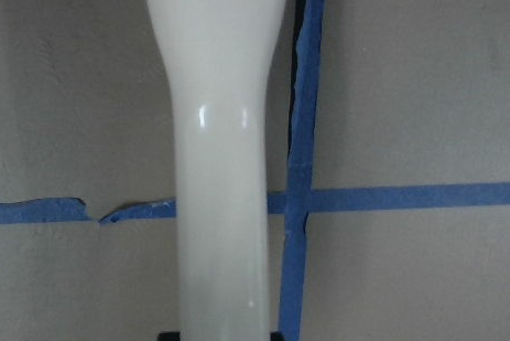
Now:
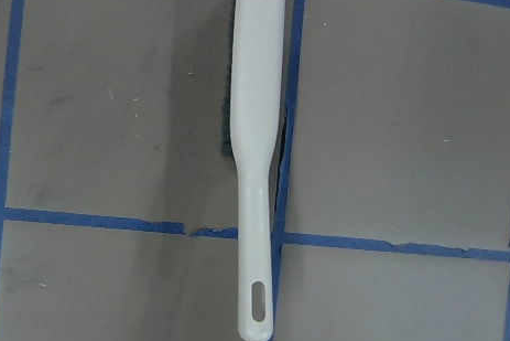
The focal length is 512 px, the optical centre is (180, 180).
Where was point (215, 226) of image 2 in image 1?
[154, 197]
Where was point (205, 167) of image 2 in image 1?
[111, 64]
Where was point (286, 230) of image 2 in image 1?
[317, 185]
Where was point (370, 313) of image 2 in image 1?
[494, 325]
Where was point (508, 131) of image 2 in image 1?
out of view
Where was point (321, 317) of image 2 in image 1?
out of view
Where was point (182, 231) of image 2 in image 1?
[81, 214]
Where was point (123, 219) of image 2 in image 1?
out of view
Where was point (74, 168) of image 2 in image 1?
out of view
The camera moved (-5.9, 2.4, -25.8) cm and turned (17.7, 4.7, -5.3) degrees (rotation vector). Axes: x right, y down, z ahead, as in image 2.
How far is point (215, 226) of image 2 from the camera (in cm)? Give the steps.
Match in image 1: (154, 197)
Lens distortion: small
With the camera's turn undone = (154, 197) rotated by (-17.7, -4.7, 5.3) degrees = (99, 358)
Disparity in y = 358 - 226 = 132 px
Pixels from centre = 358 - 180 = 178 px
Depth = (focal length * move down - pixels from centre * move ahead) / disparity = (512 * 2.4 - 178 * (-25.8)) / 132 = (1228.8 - (-4592.4)) / 132 = 5821.2 / 132 = 44.1 cm
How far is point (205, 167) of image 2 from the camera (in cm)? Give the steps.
Match in image 1: (111, 64)
Lens distortion: small
With the camera's turn undone = (111, 64) rotated by (-17.7, -4.7, 5.3) degrees = (73, 216)
Disparity in x = 73 - 205 = -132 px
Pixels from centre = 73 - 180 = -107 px
Depth = (focal length * move right - pixels from centre * move ahead) / disparity = (512 * (-5.9) - (-107) * (-25.8)) / (-132) = (-3020.8 - 2760.6) / (-132) = -5781.4 / (-132) = 43.8 cm
